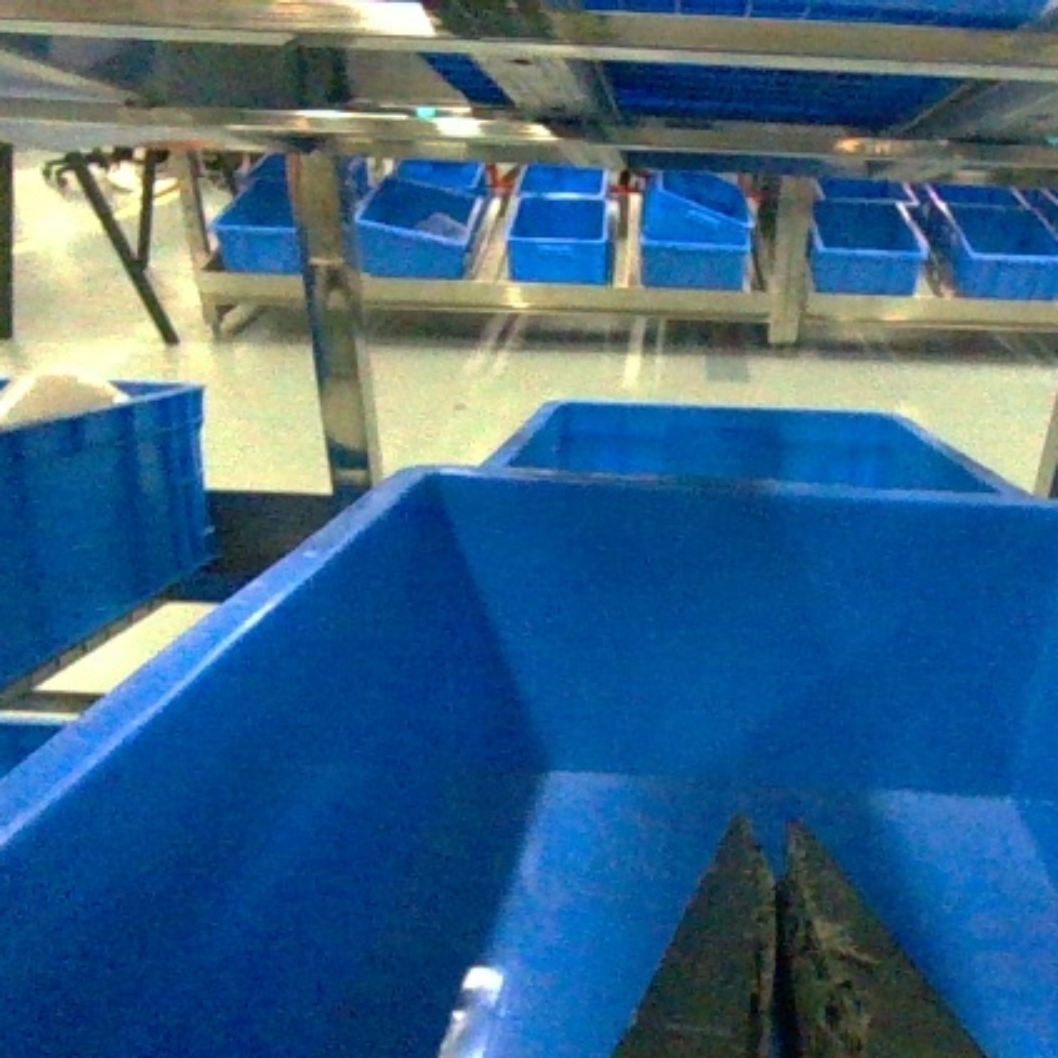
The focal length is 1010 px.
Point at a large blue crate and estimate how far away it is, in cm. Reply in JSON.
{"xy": [574, 436], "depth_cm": 91.5}
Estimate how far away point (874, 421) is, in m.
0.939
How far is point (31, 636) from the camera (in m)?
0.684
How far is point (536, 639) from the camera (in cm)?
53.6
